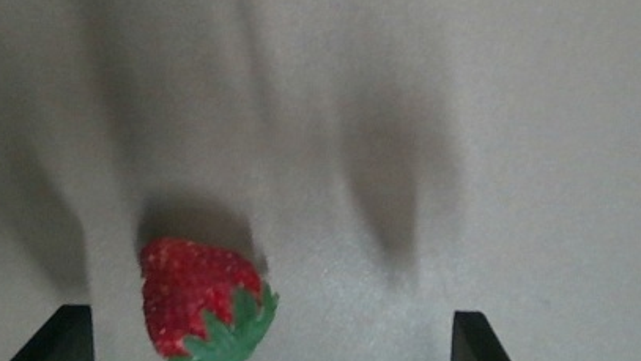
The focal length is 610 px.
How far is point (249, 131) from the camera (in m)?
0.155
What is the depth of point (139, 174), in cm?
15.5
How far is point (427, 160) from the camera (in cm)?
16.2
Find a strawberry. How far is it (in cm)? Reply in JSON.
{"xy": [207, 303], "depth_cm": 13.9}
